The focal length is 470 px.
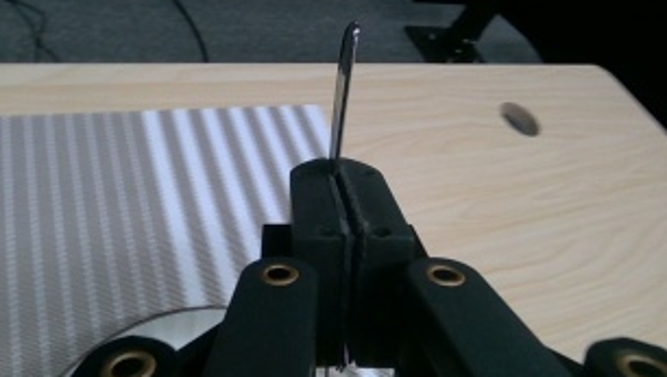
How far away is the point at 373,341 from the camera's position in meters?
0.09

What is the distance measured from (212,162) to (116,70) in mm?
109

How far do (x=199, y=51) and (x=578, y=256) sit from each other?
4.015 ft

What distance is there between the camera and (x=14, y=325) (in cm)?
23.2

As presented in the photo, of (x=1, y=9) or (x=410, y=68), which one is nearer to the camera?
(x=410, y=68)

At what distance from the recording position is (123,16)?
1339 millimetres

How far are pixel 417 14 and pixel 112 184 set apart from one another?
6.243 feet

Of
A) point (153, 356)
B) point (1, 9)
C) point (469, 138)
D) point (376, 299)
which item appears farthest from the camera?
point (1, 9)

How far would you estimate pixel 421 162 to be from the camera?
428mm

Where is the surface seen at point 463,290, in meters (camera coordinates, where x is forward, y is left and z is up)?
(0.070, -0.018, -0.015)

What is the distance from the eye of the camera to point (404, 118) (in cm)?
45.3

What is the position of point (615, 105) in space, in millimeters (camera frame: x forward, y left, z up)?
(634, -360, 107)

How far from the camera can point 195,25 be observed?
143.7cm

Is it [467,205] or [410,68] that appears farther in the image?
[410,68]

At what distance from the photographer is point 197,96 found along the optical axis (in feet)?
1.21

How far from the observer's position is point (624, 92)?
66.8cm

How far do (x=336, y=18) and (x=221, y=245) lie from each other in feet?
5.25
